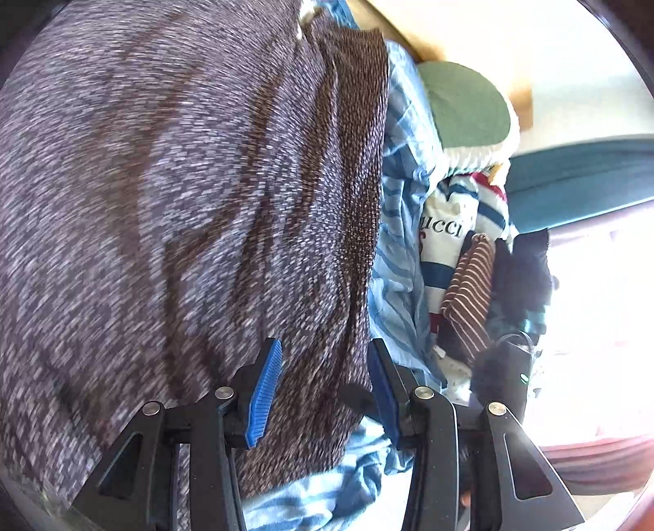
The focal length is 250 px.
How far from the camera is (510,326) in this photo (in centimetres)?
35.1

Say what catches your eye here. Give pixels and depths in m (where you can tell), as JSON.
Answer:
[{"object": "brown striped cloth", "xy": [470, 294]}, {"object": "white printed pillow", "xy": [446, 233]}, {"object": "green cushion", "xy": [466, 106], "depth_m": 0.412}, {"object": "dark purple speckled garment", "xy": [172, 196]}]

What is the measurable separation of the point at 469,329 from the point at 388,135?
0.354 meters

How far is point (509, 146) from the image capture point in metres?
0.403

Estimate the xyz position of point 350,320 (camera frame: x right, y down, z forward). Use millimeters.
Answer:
(29, 51, 284)

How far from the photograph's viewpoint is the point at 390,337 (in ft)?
1.193

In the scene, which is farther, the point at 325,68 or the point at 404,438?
the point at 325,68

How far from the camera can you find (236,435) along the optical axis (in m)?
0.062

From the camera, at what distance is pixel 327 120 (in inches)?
11.75

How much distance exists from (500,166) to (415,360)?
0.479 meters

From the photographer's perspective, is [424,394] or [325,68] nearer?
[424,394]

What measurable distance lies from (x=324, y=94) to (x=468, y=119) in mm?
357

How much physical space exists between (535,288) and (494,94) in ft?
1.474

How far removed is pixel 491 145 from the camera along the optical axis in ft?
1.351

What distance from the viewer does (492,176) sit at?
467 mm

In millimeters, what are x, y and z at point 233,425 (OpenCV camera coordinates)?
(-28, 47, 65)

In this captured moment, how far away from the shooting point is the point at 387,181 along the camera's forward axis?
40.5cm

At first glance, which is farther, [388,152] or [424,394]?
[388,152]
